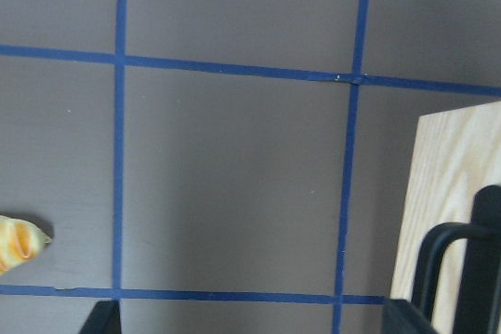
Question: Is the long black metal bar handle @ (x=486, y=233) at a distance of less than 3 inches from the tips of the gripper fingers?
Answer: no

